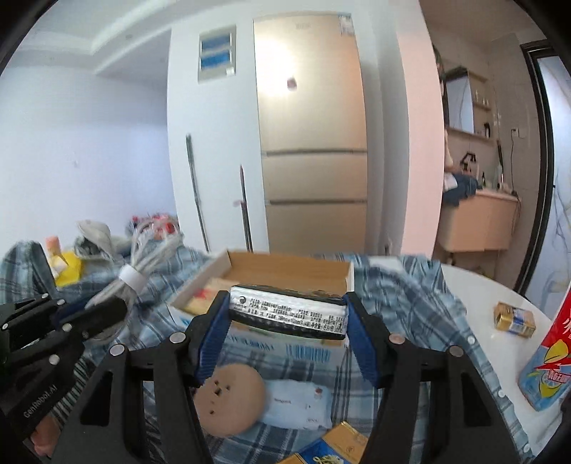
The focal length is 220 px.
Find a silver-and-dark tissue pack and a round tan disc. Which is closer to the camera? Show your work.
Silver-and-dark tissue pack: at (289, 312), depth ≈ 10.7 cm
Round tan disc: at (232, 403), depth ≈ 14.8 cm
Comparison: 10.7 < 14.8
Closer: silver-and-dark tissue pack
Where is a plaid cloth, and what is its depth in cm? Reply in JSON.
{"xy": [410, 296], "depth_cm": 26.3}
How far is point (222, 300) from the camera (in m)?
0.104
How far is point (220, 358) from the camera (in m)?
0.232
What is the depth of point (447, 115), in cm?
119.3
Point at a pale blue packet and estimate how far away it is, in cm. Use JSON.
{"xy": [300, 403], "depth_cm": 14.9}
